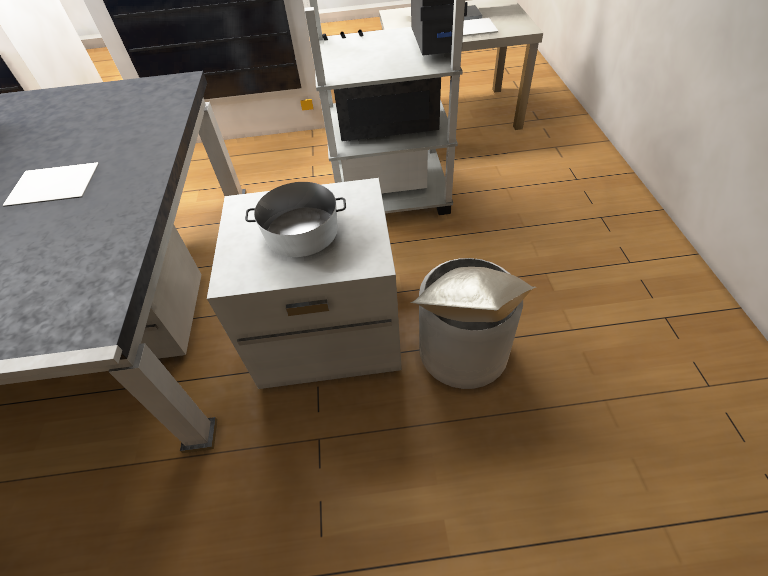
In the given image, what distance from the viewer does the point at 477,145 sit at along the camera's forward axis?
3.413 metres

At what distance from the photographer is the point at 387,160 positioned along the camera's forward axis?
9.003 feet

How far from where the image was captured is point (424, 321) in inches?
76.90

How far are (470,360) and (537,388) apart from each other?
0.420 m

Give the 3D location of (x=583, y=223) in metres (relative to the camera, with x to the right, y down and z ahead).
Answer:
(1.225, -0.396, 2.810)

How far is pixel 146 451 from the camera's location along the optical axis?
6.707 ft

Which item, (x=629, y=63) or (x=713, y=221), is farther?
(x=629, y=63)

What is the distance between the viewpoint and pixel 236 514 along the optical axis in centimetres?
185.1

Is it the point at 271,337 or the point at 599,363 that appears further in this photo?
the point at 599,363

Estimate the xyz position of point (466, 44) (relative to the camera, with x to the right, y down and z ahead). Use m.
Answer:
(0.535, -1.579, 2.966)

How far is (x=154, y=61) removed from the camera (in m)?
3.162

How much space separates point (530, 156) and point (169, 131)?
2.359 metres

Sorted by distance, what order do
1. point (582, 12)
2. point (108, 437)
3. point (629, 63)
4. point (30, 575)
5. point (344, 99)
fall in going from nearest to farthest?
point (30, 575), point (108, 437), point (344, 99), point (629, 63), point (582, 12)

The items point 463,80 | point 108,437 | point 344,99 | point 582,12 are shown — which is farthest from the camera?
point 463,80

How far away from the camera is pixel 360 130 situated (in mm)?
2542

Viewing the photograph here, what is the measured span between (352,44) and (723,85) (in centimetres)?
190.5

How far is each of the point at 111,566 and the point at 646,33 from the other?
387.7 cm

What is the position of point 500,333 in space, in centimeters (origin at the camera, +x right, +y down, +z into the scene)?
(46.6, 18.2, 182.9)

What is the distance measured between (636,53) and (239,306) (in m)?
2.919

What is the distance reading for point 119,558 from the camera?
1774 mm

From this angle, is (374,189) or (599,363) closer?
(374,189)

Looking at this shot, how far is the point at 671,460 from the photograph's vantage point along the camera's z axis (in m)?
1.883

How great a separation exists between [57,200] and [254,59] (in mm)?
1896
